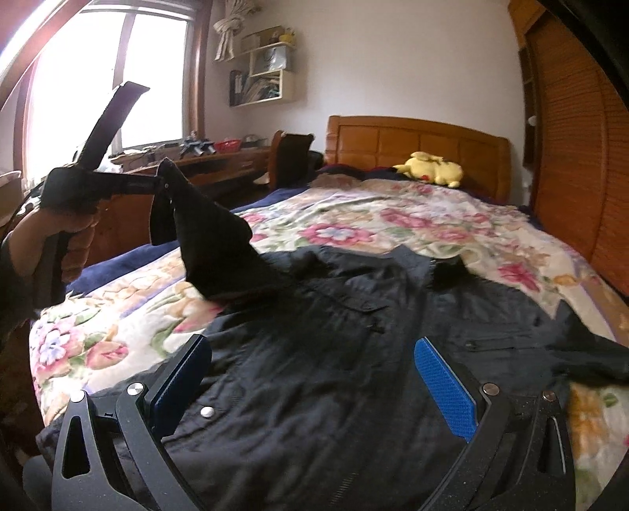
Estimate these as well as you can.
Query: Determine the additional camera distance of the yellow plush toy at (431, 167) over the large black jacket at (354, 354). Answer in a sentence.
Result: Measured from the camera, the yellow plush toy at (431, 167) sits behind the large black jacket at (354, 354) by 1.12m.
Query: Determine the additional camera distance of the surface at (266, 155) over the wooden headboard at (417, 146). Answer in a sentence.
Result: Measured from the camera, the surface at (266, 155) sits behind the wooden headboard at (417, 146) by 0.24m.
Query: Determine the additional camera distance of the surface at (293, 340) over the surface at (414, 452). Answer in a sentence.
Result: Measured from the camera, the surface at (293, 340) sits behind the surface at (414, 452) by 0.14m.
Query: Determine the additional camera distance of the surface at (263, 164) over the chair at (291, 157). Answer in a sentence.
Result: Measured from the camera, the surface at (263, 164) sits behind the chair at (291, 157) by 0.40m.
